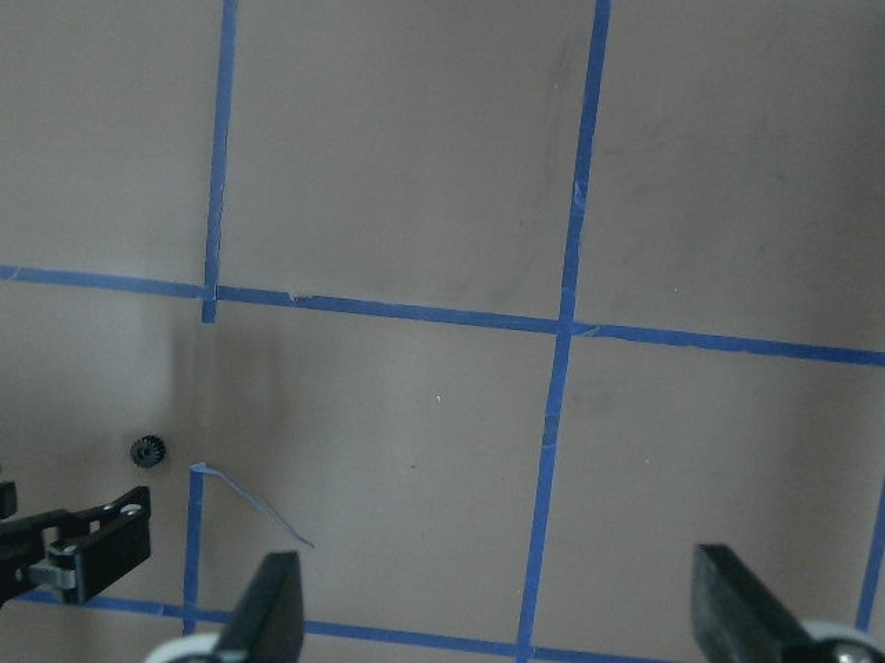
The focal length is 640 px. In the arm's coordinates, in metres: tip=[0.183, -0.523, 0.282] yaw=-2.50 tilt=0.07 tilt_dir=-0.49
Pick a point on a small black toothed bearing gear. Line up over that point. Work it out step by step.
Small black toothed bearing gear: at (148, 449)
Going straight down, the gripper lands at: (477, 395)
Gap right in the picture: about -0.232 m
Gap up in the picture: about -0.033 m
Picture right, in the arm's axes = (cos(yaw), sin(yaw)) = (cos(-2.50), sin(-2.50)) = (-0.801, -0.598)
Picture up, in the arm's axes = (-sin(yaw), cos(yaw)) = (0.598, -0.801)
Move = gap right * picture right + gap up * picture up = -0.232 * (-0.801, -0.598) + (-0.033) * (0.598, -0.801) = (0.166, 0.165) m
Target = tip + move = (0.183, -0.523) + (0.166, 0.165) = (0.349, -0.358) m
Distance to move = sqrt(0.166^2 + 0.165^2) = 0.234 m
Lined up before moving (within 0.02 m)? 0.234 >= 0.02, so no
